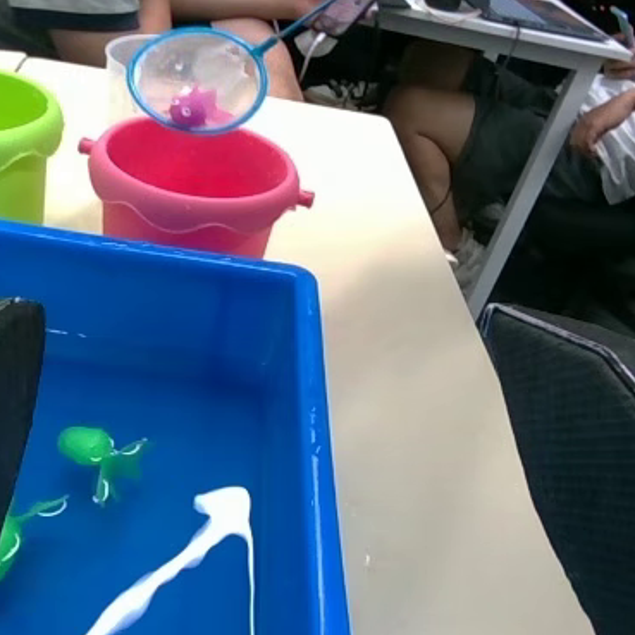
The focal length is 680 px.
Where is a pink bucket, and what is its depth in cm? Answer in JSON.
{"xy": [152, 162], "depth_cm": 39.4}
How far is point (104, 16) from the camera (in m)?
0.874
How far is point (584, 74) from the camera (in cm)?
130.7
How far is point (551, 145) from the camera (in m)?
1.402
